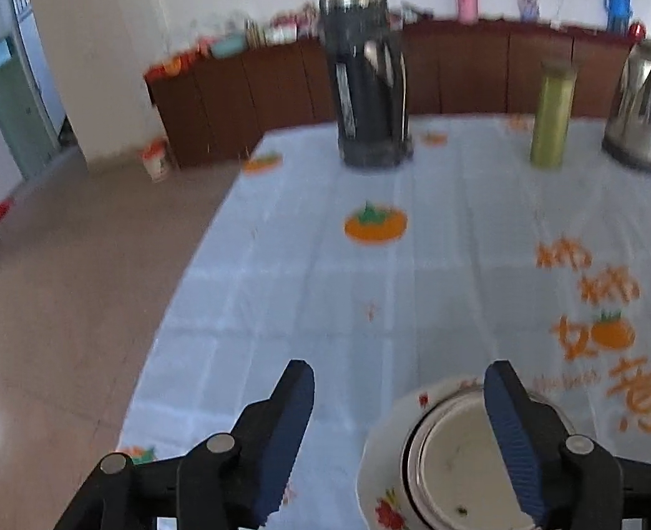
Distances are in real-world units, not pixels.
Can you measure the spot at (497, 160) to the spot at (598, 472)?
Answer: About 0.643 metres.
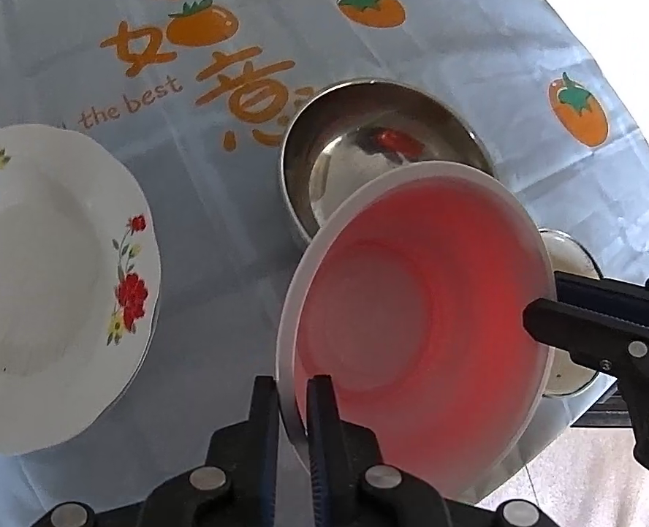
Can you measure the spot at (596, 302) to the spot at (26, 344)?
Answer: About 0.273 metres.
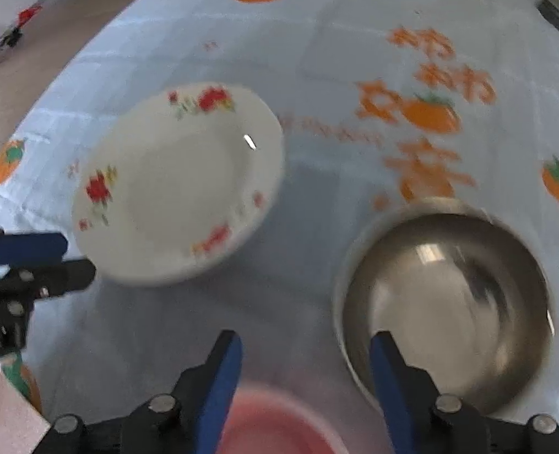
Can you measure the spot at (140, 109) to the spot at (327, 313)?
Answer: About 0.239 metres.
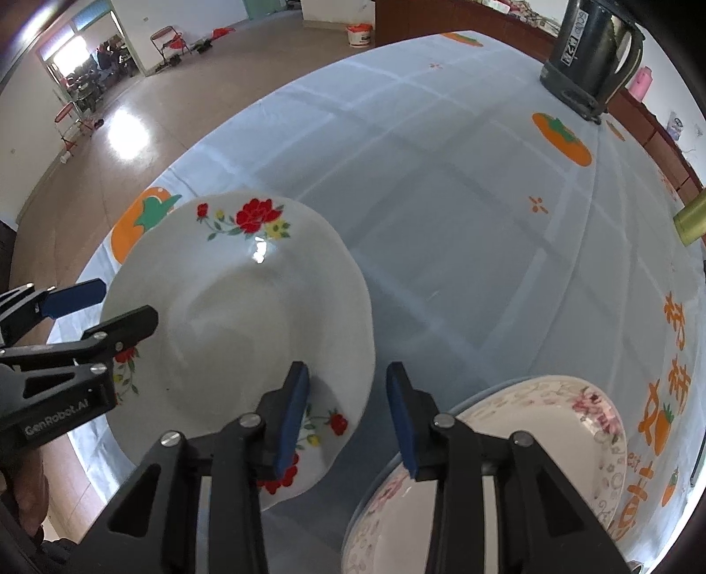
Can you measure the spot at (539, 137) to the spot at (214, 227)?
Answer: About 0.319 metres.
